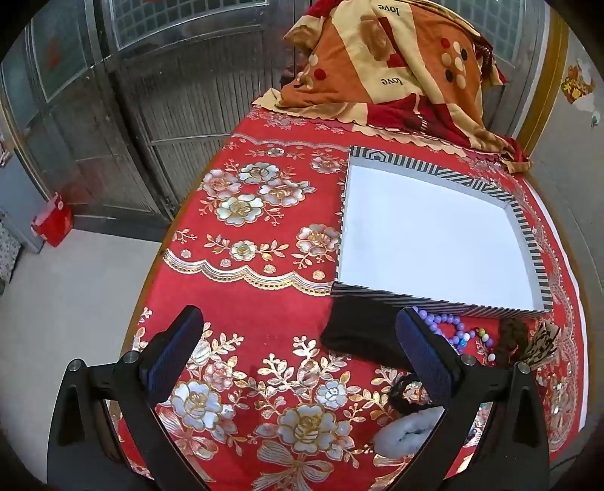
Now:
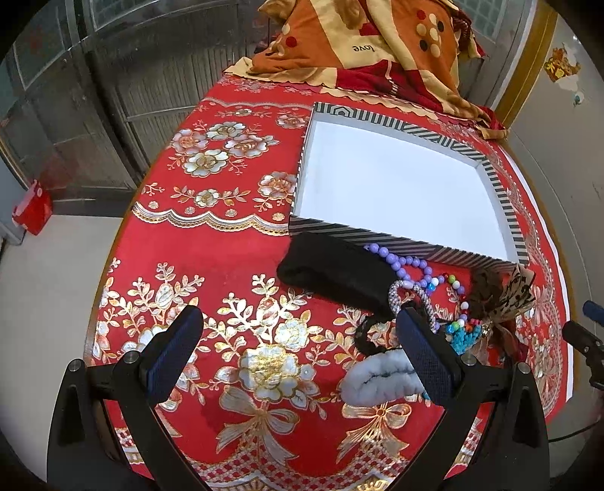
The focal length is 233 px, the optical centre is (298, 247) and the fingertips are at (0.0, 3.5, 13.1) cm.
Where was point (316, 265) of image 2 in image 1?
[358, 330]
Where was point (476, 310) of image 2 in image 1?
[502, 360]
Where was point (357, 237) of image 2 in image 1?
[397, 301]
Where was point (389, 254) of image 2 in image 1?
[427, 315]
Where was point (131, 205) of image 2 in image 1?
[161, 250]
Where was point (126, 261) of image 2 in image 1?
[158, 313]
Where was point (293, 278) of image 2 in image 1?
[335, 343]
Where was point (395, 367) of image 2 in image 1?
[427, 424]
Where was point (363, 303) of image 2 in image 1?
[399, 363]
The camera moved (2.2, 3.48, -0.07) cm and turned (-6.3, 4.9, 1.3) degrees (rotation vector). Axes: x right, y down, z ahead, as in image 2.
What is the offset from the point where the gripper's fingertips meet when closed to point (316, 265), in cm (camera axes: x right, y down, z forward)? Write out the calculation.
Match in image 1: (358, 330)
Lens distortion: too large to triangulate
Depth by eye: about 19.1 cm
Right of the camera = (x - centre x) * depth / focal length = (316 - 298) * 19.1 / 233 = 1.5 cm
Down from the camera = (y - centre y) * depth / focal length = (265 - 247) * 19.1 / 233 = 1.5 cm
Offset = (right, down, depth) - fingertips = (1.5, 1.5, 19.1) - (0.0, 3.5, 13.1) = (1.5, -2.0, 6.0) cm
Between the fingers? no
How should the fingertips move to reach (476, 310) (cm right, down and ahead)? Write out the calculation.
Match in image 1: (502, 360)
Lens distortion: too large to triangulate
Depth by eye: about 19.0 cm
Right of the camera: about 19.2 cm
Down from the camera: about 6.9 cm
Offset = (right, down, depth) - fingertips = (19.2, 6.9, 19.0) - (0.0, 3.5, 13.1) = (19.2, 3.4, 5.9) cm
Between the fingers? no
